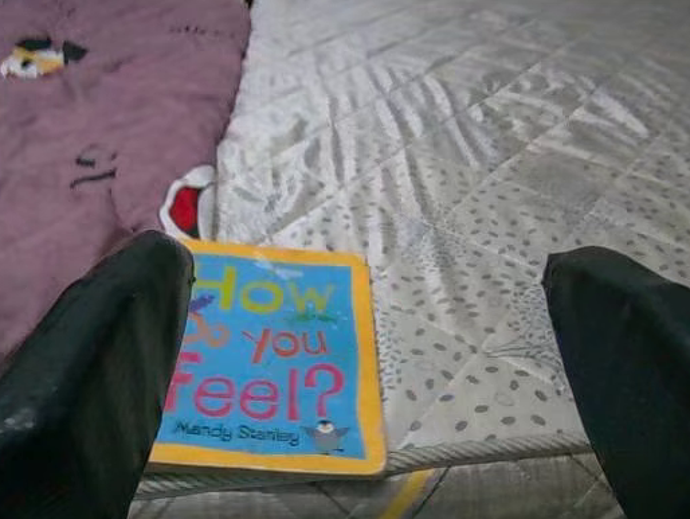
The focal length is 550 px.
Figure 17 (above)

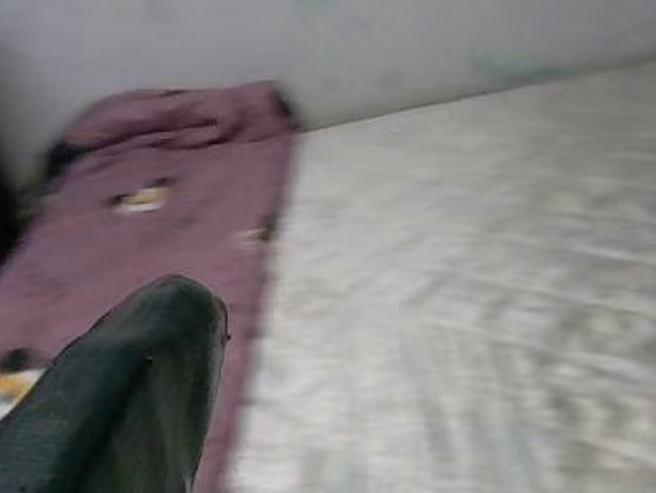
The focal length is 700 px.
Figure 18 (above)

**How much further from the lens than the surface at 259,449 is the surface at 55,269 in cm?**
About 37.9 centimetres further away.

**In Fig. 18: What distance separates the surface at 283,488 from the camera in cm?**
The camera is 58.3 centimetres from the surface at 283,488.

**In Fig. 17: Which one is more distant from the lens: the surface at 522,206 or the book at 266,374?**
The surface at 522,206 lies farther out.

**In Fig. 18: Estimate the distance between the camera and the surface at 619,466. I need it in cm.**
Close to 51.0 centimetres.

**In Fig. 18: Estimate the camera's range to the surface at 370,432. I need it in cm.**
That's 61.4 centimetres.

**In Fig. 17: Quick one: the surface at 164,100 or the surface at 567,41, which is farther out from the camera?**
Probably the surface at 567,41.

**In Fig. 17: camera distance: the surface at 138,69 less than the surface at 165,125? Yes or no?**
No.

